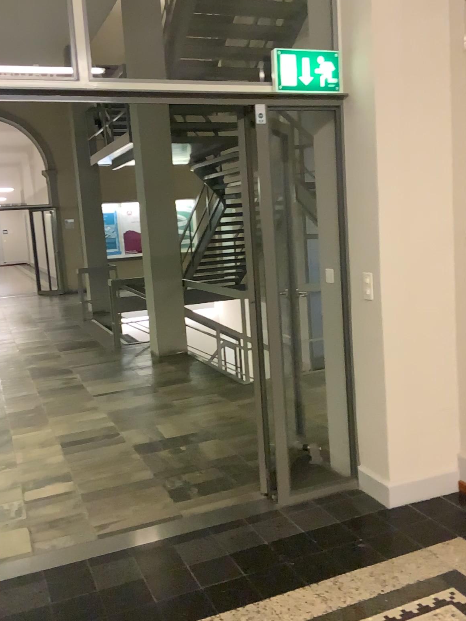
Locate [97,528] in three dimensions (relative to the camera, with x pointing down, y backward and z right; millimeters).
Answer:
(1117, -3302, -694)

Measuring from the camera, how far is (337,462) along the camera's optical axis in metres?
3.72

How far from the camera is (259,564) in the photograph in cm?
287

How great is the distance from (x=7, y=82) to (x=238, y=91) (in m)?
1.08

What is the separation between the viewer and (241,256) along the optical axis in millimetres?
3442

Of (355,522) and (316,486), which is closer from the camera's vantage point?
(355,522)

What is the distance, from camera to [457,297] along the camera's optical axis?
339 cm

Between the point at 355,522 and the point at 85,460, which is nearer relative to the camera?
the point at 355,522

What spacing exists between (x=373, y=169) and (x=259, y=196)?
1.92ft

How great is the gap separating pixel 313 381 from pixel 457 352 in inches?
41.9

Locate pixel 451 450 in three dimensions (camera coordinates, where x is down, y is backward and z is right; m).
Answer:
(0.76, -3.47, 1.19)

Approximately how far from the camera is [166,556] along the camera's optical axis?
2996 millimetres

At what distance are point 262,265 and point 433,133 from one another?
1.10 metres

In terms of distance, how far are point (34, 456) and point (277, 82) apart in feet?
9.62

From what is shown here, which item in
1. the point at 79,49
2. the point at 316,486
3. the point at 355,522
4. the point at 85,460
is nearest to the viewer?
the point at 79,49

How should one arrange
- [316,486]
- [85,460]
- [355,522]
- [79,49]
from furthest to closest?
[85,460] > [316,486] > [355,522] > [79,49]

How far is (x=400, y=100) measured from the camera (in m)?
3.12

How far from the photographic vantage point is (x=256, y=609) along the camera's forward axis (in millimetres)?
2537

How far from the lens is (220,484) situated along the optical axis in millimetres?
3782

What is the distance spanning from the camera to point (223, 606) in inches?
101

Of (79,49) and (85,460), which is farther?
(85,460)

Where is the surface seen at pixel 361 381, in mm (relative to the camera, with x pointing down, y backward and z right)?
(388, -3457, 696)

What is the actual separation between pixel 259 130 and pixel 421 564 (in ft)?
7.06
